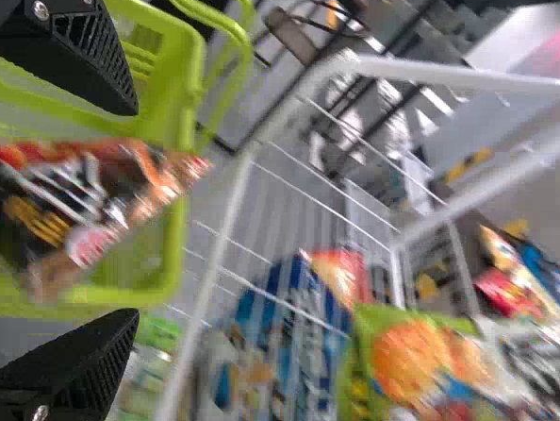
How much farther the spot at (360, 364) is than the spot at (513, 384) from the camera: 5.4 cm.
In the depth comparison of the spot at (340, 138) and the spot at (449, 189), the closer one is the spot at (449, 189).
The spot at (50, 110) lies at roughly 55.0 cm from the camera.
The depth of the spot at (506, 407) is 26.5 cm.
